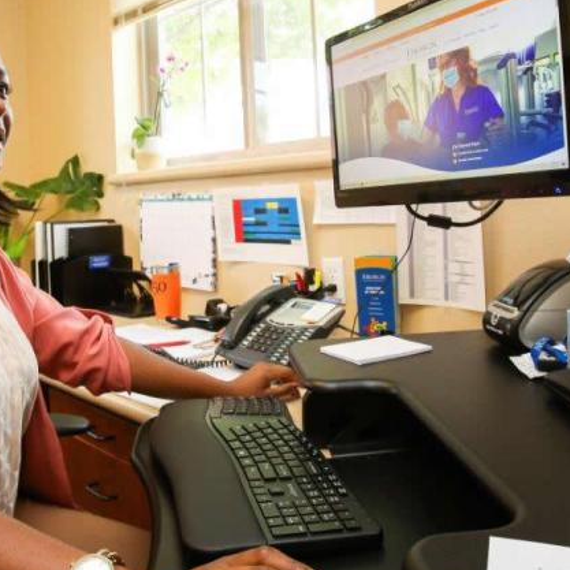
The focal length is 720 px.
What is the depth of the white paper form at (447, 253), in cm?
144.5
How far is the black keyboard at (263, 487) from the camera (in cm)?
72.5
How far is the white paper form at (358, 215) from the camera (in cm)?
169.7
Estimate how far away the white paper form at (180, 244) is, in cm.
219.9
